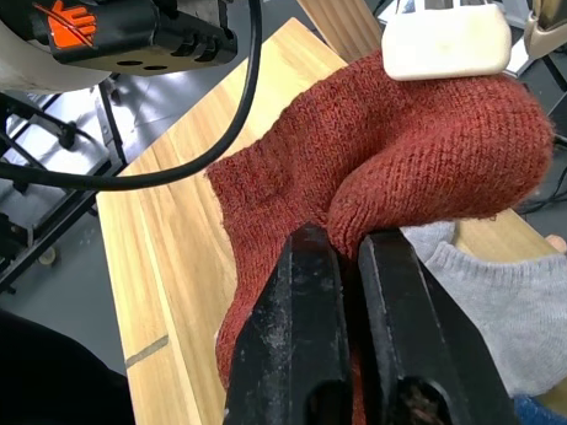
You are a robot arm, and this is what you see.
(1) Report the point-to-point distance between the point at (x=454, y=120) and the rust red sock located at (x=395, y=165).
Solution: approx. 0.5 inches
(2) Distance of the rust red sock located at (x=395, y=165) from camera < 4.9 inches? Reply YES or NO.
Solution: YES
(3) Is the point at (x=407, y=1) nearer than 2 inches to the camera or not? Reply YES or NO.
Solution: NO
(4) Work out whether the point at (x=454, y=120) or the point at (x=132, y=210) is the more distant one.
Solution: the point at (x=132, y=210)
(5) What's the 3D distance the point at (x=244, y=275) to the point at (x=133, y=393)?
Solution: approx. 11.3 inches
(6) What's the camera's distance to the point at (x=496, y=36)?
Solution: approx. 2.9 inches
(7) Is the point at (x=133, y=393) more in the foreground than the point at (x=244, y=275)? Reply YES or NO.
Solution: NO
